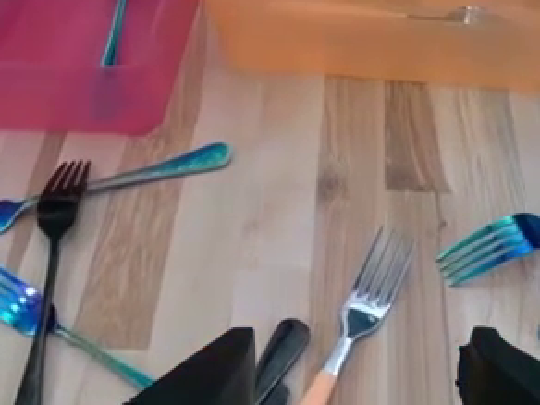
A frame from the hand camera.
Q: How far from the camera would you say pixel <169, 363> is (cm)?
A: Maybe 32.3 cm.
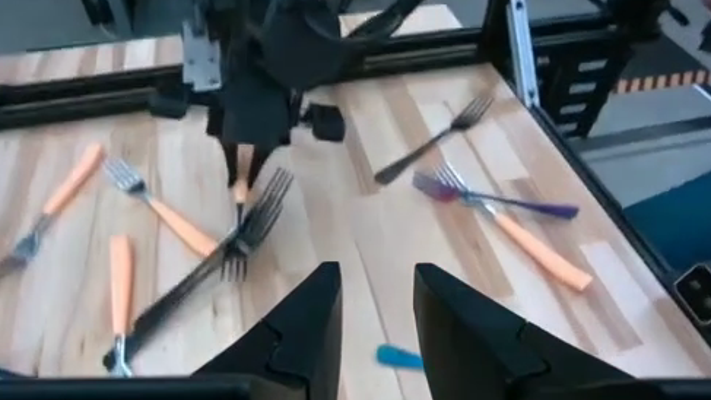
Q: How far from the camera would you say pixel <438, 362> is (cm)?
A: Maybe 8.8 cm.
